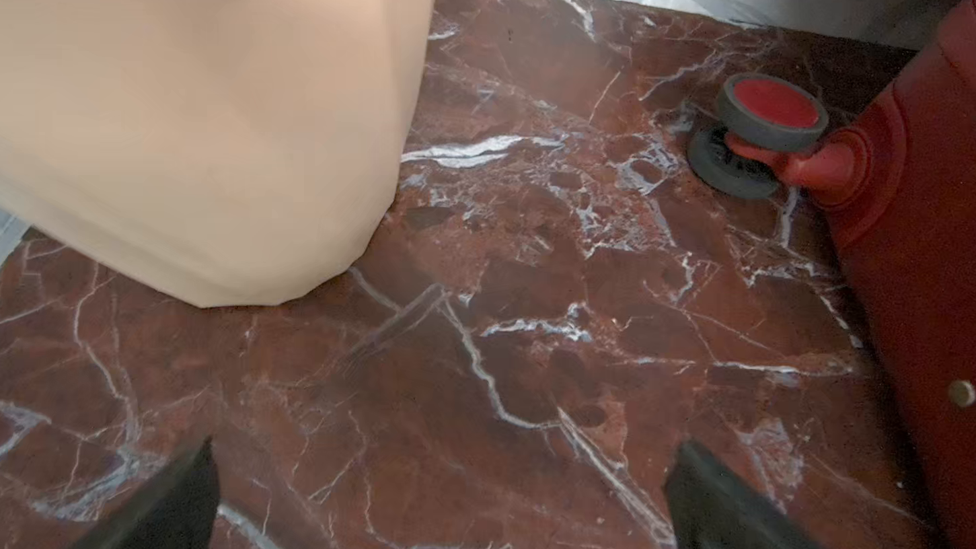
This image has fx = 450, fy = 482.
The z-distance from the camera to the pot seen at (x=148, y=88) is 9.1 centimeters.
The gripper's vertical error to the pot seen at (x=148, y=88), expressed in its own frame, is 6.7 centimeters up.
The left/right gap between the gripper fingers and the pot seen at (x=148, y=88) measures 5.9 centimeters to the left.
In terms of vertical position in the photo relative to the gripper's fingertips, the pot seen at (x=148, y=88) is further up.
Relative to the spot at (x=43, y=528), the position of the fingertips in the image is higher.
